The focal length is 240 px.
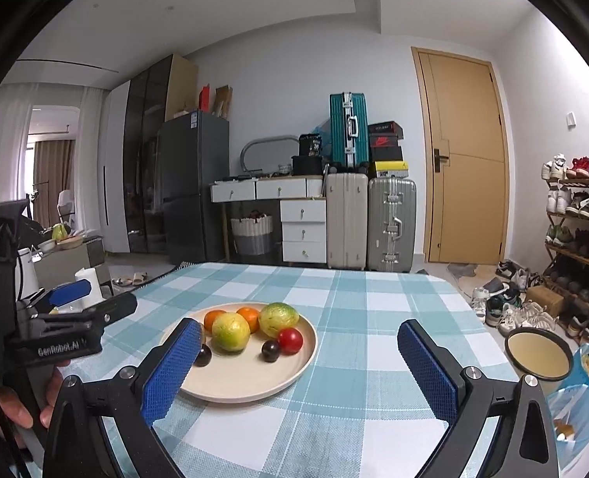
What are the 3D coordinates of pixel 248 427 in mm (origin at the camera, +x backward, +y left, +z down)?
(-163, 43, 168)

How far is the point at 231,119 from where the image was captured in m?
2.313

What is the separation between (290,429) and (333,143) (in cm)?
180.4

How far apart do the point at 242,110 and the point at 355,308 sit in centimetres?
249.1

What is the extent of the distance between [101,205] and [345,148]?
3.203 meters

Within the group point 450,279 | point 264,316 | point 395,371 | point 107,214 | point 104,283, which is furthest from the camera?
point 107,214

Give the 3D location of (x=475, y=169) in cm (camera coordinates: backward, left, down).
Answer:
(-173.4, -170.6, -70.1)

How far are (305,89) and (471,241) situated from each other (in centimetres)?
220.4

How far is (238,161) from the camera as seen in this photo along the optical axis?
2374 mm

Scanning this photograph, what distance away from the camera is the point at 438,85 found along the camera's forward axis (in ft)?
5.477

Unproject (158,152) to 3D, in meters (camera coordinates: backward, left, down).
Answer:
(-2.171, 1.471, -0.960)

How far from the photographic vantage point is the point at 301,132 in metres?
2.145

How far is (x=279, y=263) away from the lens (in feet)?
6.675

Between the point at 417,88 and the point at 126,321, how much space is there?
259.7 cm

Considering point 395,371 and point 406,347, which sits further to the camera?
point 395,371

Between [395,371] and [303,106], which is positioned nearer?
[395,371]

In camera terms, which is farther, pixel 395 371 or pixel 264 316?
pixel 264 316

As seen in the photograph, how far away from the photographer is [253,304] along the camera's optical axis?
1.182 feet

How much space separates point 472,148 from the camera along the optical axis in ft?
5.582

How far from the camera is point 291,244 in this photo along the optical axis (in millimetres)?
1883

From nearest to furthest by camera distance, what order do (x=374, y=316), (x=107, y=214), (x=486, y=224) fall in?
1. (x=374, y=316)
2. (x=486, y=224)
3. (x=107, y=214)

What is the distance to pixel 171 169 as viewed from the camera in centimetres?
204.4

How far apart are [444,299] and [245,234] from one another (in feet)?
5.543
